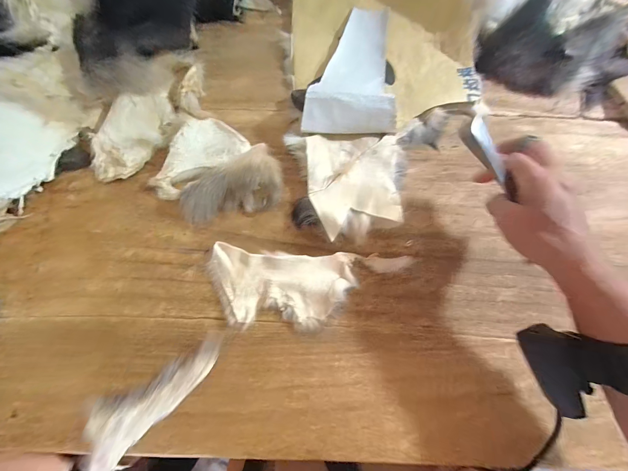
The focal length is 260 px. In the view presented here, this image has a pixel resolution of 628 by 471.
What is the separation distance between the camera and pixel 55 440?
0.872ft

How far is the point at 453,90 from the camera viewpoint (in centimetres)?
37.8

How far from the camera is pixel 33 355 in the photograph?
291 millimetres

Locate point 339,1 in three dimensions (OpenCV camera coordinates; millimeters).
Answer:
(42, -383, 434)

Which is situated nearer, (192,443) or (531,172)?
(531,172)

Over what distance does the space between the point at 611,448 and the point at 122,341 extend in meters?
0.515

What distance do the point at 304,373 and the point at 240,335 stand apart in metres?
0.082

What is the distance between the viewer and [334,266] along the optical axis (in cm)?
31.1

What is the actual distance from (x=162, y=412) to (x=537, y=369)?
1.193ft

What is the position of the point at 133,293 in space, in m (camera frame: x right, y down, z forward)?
(-0.212, 0.069, 0.312)

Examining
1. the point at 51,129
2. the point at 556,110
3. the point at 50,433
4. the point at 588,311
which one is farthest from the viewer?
the point at 556,110

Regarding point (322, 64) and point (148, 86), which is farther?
point (322, 64)

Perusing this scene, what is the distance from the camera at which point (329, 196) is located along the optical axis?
0.330 metres

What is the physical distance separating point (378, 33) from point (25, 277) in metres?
0.585

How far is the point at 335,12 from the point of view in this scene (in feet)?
1.420

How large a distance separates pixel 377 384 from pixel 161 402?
0.736 feet

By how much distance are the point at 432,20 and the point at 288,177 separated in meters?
0.334

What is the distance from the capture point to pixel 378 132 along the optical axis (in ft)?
1.152

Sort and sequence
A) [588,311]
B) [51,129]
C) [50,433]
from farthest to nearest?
[51,129] > [50,433] > [588,311]

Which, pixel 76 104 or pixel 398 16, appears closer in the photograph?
pixel 76 104

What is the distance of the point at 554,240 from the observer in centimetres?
20.7

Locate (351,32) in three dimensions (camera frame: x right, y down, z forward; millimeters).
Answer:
(59, -315, 411)

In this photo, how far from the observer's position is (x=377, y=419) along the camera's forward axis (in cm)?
27.5
